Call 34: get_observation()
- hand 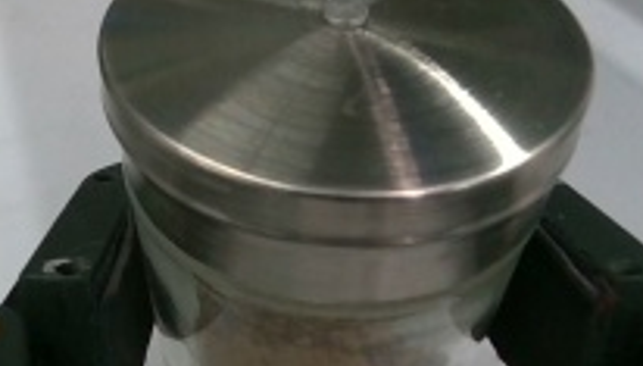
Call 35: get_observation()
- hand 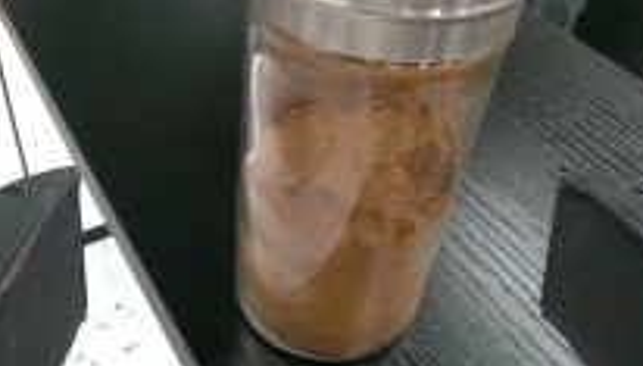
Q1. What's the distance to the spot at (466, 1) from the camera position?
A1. Depth: 10.0 cm.

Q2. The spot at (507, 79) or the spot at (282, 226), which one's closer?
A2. The spot at (282, 226) is nearer the lens.

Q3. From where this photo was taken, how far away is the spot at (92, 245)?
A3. I'd estimate 45.1 cm.

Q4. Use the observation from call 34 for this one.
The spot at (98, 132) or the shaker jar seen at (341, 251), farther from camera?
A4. That would be the spot at (98, 132).

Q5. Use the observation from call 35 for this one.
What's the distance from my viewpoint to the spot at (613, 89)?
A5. Approximately 26.2 cm.

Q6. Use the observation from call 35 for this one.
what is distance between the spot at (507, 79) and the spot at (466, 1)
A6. Around 16.6 cm.

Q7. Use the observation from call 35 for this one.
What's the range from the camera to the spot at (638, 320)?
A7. The depth is 8.5 cm.

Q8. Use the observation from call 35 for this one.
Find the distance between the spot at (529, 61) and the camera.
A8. Its depth is about 27.0 cm.

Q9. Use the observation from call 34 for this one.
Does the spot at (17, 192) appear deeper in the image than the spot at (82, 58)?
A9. no

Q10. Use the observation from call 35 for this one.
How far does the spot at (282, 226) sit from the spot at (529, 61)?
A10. It comes to 16.9 cm.

